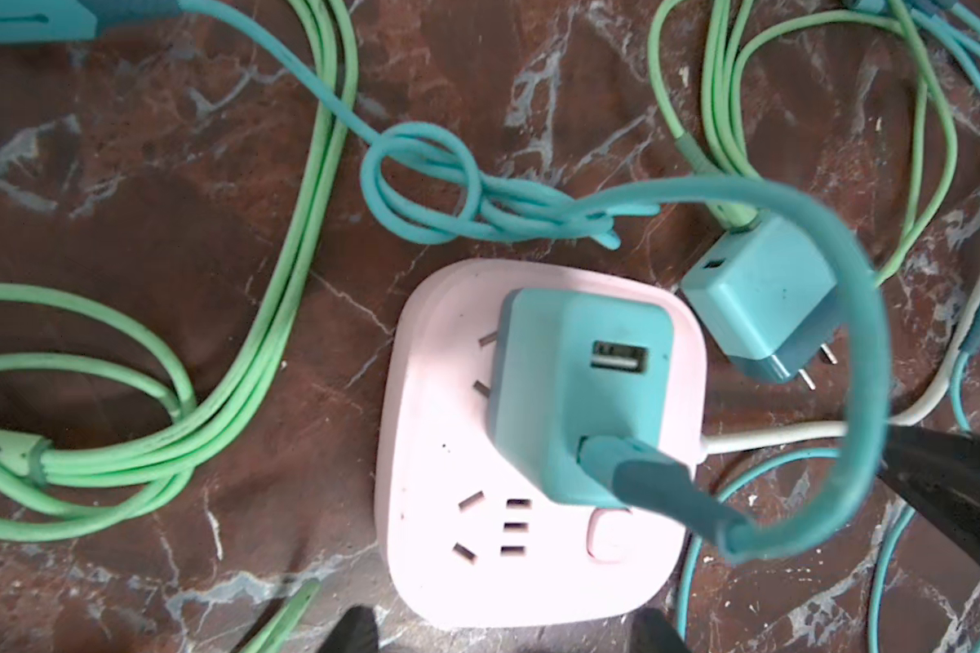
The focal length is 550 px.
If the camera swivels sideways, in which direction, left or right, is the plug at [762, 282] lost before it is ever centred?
Left.

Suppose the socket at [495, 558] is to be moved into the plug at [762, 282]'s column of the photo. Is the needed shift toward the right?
Yes.

